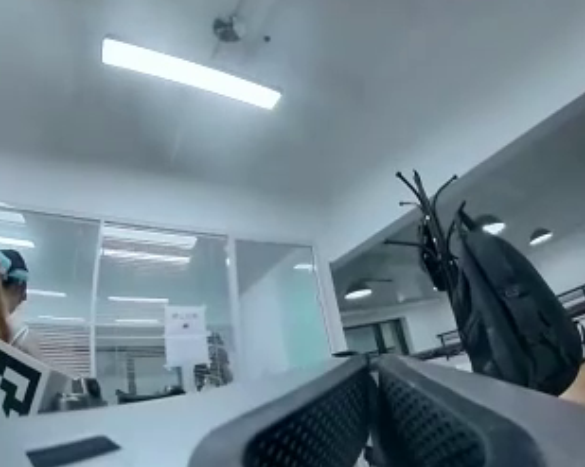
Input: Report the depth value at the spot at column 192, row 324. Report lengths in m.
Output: 2.29 metres
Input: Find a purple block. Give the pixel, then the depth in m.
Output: No purple block in view, so I can't say.
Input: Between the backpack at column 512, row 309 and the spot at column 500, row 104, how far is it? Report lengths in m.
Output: 1.74 metres
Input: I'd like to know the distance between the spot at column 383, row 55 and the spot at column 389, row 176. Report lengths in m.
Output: 1.24 metres
